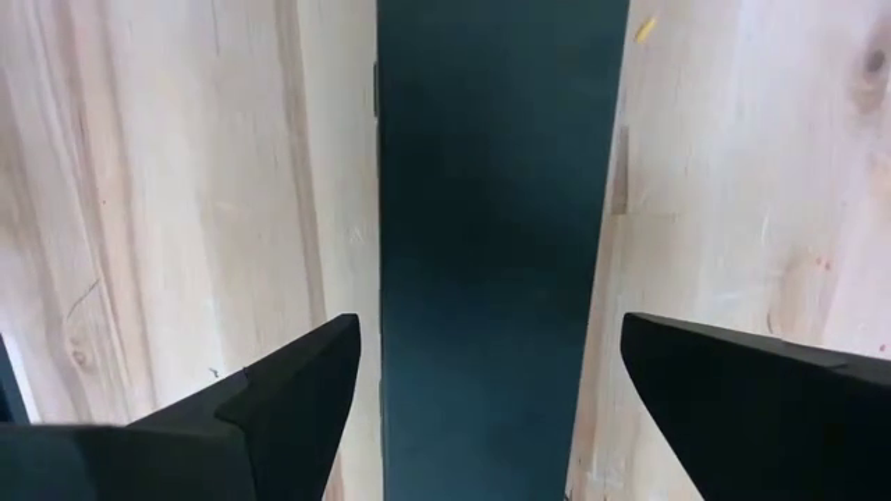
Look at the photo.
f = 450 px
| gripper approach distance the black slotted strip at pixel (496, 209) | 5 mm |
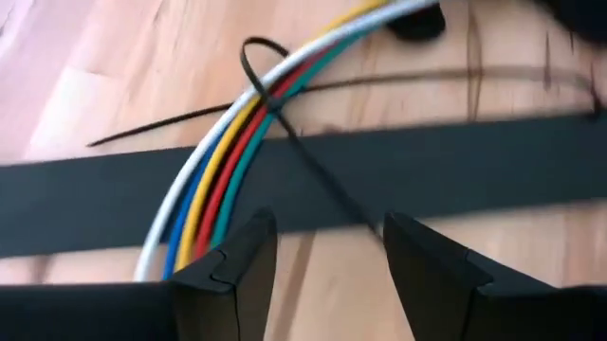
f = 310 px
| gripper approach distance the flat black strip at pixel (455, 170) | 55 mm |
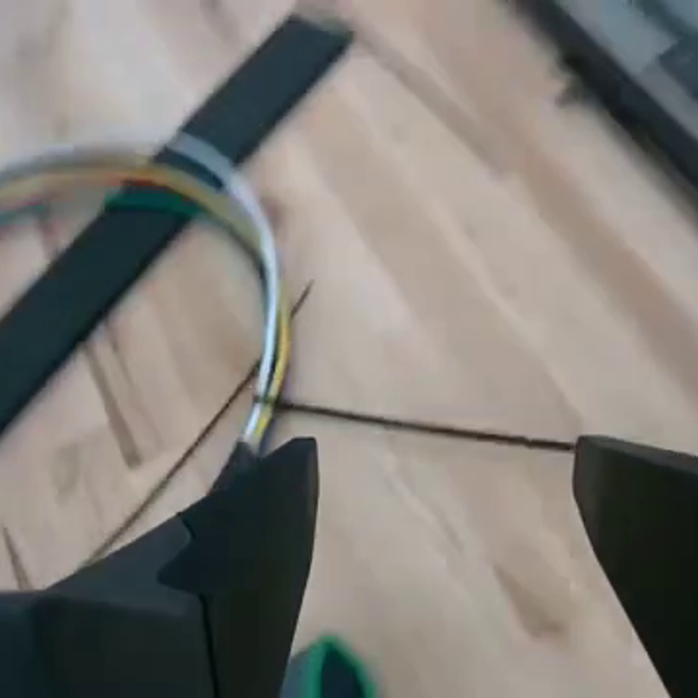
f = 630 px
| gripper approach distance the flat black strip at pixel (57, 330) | 251 mm |
